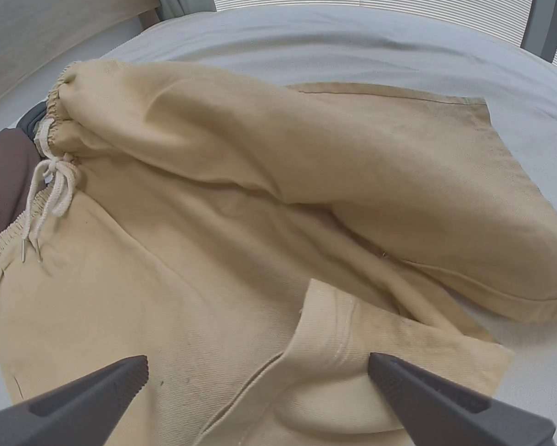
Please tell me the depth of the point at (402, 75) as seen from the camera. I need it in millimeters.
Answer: 254 mm.
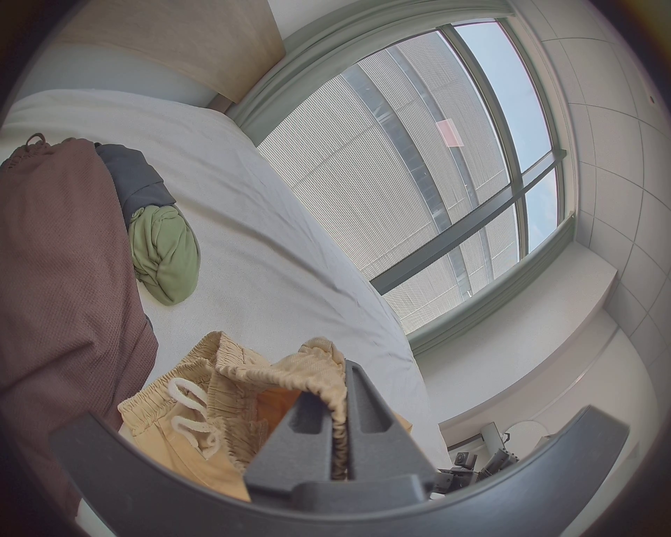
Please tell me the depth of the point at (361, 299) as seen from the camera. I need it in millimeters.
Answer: 877 mm.
